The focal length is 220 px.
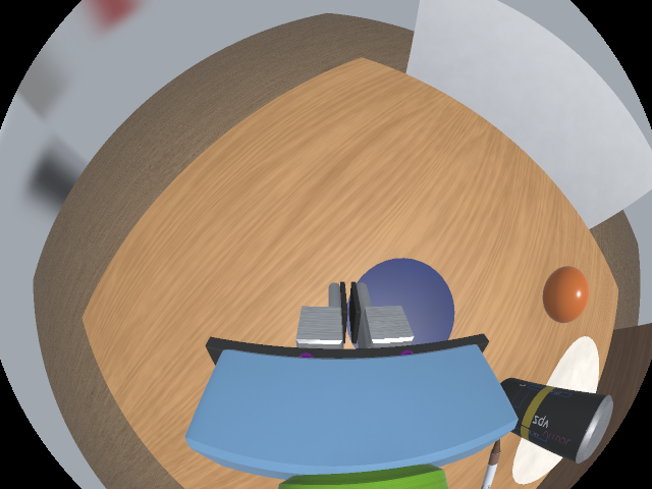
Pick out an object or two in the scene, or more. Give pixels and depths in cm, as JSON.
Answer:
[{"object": "coaster", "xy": [415, 296], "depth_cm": 17.6}, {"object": "ball", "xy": [558, 292], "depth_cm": 12.6}]

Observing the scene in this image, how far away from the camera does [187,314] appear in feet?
0.602

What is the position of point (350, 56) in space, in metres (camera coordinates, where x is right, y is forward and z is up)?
(0.304, 1.903, 2.290)

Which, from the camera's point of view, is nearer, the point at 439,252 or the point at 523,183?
the point at 439,252

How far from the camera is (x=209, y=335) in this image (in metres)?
0.176

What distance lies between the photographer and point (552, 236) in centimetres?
18.7

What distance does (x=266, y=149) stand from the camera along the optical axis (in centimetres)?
24.4

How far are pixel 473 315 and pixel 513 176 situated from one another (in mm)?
220

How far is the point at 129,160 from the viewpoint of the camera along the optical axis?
1.589m

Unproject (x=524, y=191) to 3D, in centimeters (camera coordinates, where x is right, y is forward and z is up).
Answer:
(28.8, 21.1, 7.8)

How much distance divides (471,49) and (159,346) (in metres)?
0.857

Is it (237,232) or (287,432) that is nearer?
(287,432)

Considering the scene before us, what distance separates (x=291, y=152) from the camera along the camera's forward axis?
239mm

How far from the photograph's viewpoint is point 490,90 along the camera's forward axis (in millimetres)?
359

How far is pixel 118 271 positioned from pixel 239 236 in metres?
0.212

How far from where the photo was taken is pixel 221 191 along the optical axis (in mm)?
228

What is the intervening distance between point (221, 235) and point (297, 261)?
0.292ft

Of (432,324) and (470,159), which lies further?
(470,159)
